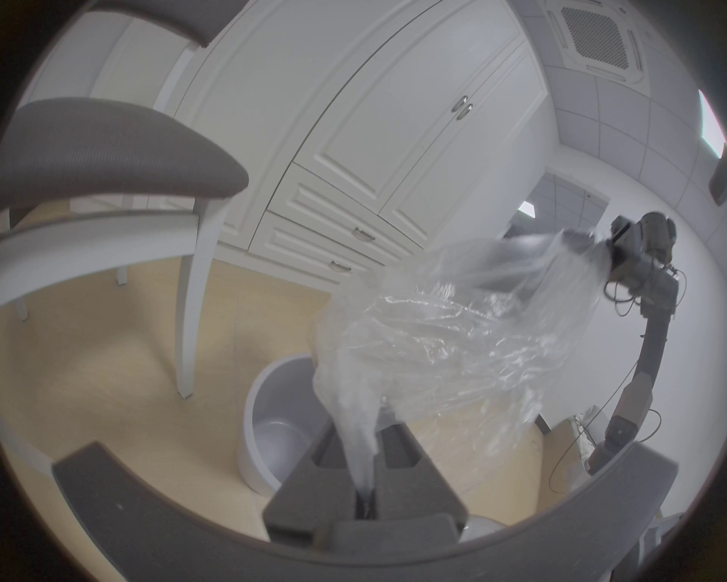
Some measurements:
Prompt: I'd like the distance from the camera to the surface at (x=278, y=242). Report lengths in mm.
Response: Approx. 703 mm.

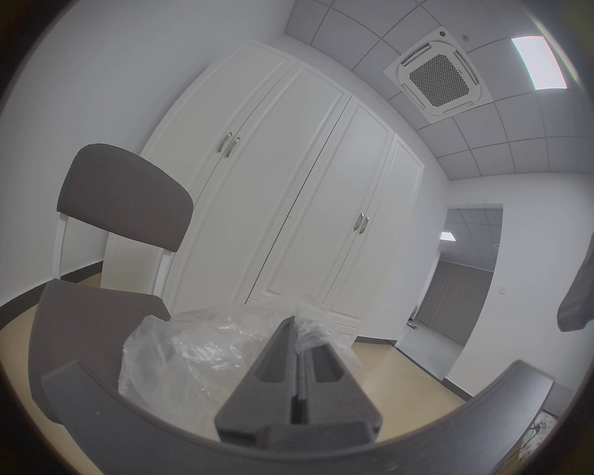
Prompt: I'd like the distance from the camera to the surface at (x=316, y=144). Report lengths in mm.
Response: Approx. 748 mm.

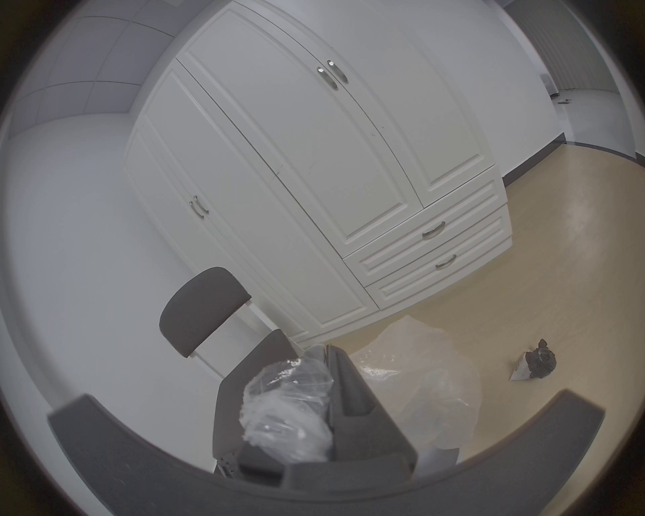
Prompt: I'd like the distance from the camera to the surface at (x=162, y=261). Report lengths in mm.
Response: Approx. 940 mm.

